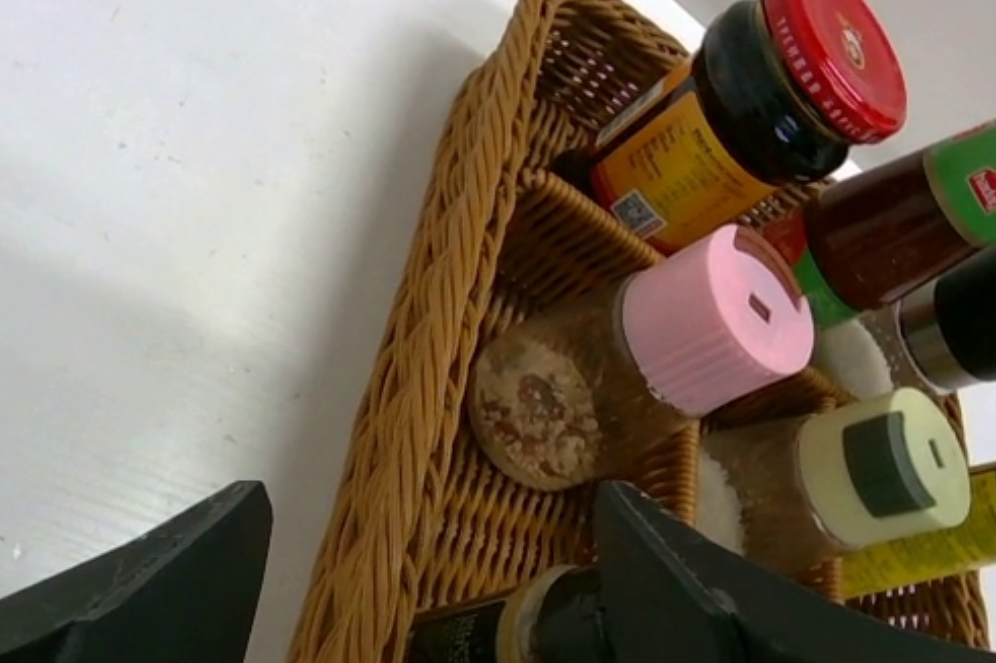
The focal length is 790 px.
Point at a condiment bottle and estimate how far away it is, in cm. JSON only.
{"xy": [605, 372], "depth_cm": 24.2}
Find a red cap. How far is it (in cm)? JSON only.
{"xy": [830, 41], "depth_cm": 24.1}
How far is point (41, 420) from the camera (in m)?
0.22
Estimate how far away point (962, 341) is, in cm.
32.0
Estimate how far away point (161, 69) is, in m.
0.27
